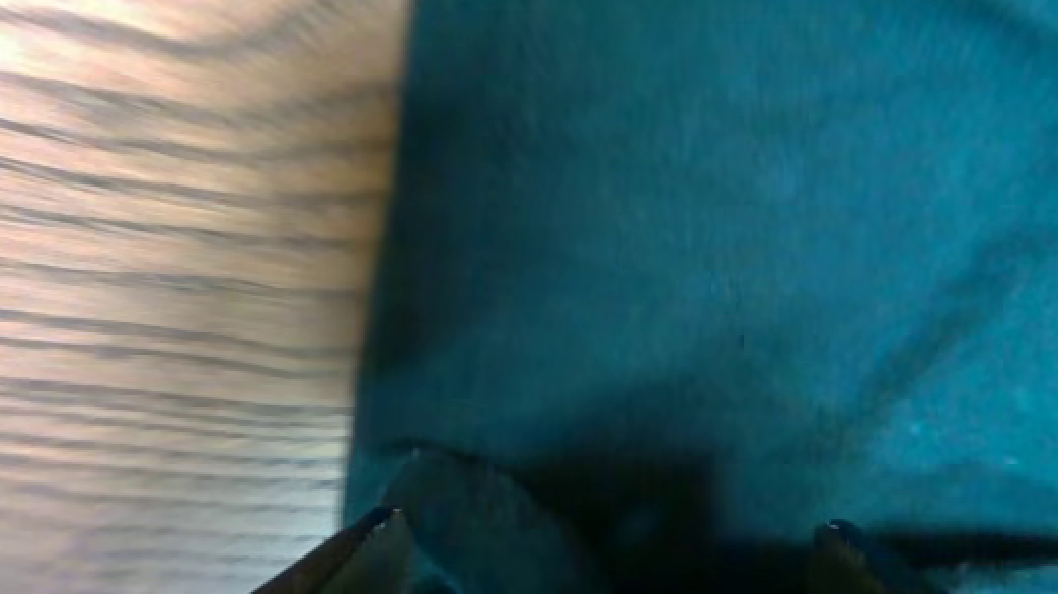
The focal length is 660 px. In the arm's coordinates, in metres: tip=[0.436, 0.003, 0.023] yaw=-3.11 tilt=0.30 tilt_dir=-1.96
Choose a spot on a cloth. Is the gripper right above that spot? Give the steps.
Cloth: pixel (823, 268)
Where the gripper would land: (592, 466)
Offset right in the image: about 0.041 m
Offset up in the image: about 0.036 m
Image right, in the arm's axes = (cos(yaw), sin(yaw)) = (cos(-3.11), sin(-3.11)) = (-1.000, -0.032)
Image up, in the arm's axes = (-sin(yaw), cos(yaw)) = (0.032, -1.000)
Move = offset right * image right + offset up * image up = 0.041 * (-1.000, -0.032) + 0.036 * (0.032, -1.000) = (-0.040, -0.037) m
Goal = tip + move = (0.436, 0.003) + (-0.040, -0.037) = (0.396, -0.034) m
Length of the move = sqrt((-0.040)^2 + (-0.037)^2) = 0.054 m
Lined up (within 0.02 m)? 0.054 >= 0.02, so no
